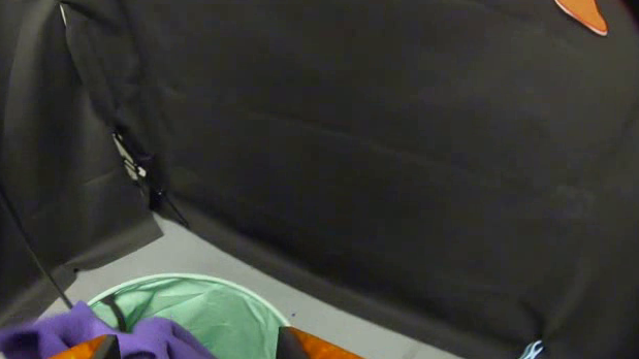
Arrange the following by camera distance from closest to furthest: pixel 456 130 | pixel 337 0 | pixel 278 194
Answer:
pixel 337 0 < pixel 456 130 < pixel 278 194

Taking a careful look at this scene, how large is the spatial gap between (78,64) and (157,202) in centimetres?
58.9

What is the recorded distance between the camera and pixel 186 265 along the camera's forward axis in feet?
2.910

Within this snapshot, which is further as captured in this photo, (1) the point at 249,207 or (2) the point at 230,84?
(1) the point at 249,207

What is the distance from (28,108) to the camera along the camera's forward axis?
651 millimetres

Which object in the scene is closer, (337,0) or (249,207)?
(337,0)

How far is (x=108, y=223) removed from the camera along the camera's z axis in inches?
36.46

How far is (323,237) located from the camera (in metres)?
0.873

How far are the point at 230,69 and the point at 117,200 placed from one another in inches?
24.94

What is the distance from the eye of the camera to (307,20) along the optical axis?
58.6 cm

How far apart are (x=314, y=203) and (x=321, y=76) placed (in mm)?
348

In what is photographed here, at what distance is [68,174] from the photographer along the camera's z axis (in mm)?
836

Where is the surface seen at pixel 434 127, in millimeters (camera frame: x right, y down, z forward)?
(239, -116, 640)

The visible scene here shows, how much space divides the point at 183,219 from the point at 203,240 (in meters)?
0.107

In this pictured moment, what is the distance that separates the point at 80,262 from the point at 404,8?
1181 mm

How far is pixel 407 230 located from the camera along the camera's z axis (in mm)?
775

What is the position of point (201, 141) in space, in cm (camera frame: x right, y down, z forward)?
(-30.5, -11.6, 82.9)

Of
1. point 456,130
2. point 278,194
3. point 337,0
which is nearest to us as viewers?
point 337,0

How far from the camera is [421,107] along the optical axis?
629 millimetres

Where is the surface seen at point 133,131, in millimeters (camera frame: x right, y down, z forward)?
(-557, -180, 892)

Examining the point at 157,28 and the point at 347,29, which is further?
the point at 157,28

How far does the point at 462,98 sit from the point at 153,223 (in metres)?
0.982

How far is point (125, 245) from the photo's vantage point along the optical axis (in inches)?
35.59
